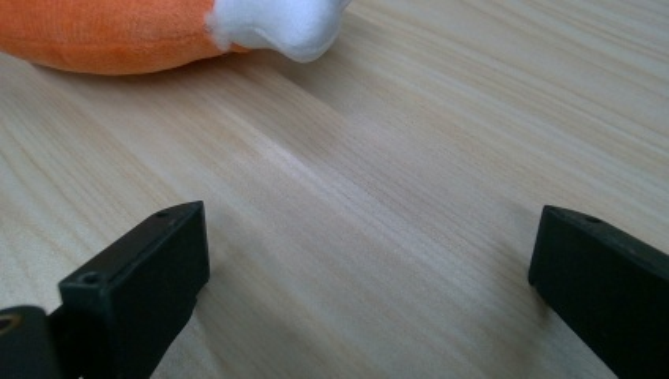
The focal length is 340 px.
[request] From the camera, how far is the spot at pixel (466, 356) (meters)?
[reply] The camera is 0.090 meters from the spot at pixel (466, 356).
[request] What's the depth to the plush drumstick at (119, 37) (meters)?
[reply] 0.104 meters, roughly.
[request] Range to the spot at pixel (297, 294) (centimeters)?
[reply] About 9.7 centimeters from the camera.
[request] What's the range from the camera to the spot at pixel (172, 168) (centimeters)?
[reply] Maybe 11.6 centimeters.
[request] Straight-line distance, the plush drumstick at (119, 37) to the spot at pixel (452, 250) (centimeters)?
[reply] Approximately 12.0 centimeters.
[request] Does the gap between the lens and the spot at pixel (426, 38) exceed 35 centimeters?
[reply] No.
